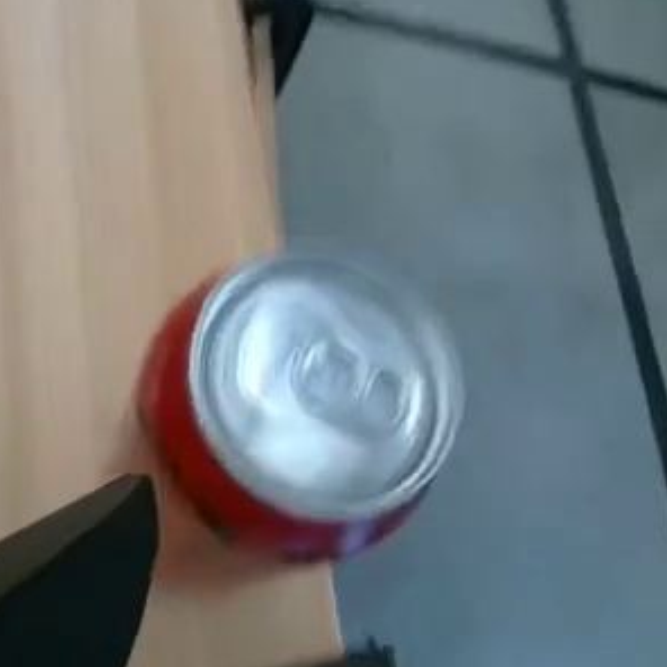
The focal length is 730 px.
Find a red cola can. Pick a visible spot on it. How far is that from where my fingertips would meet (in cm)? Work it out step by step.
Where the fingertips would meet: pixel (414, 517), depth ≈ 10.9 cm
Red cola can: pixel (298, 393), depth ≈ 13.8 cm
Forward = object depth - fingertip depth = 13.8 - 10.9 = 2.9 cm
Right of the fingertips ≈ -1.9 cm
Down from the fingertips ≈ -1.8 cm
Total distance = sqrt(forward^2 + right^2 + down^2) = sqrt(2.9^2 + (-1.9)^2 + (-1.8)^2) = 3.9 cm
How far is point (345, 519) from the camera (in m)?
0.136
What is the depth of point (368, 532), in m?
0.141
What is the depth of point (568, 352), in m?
1.437
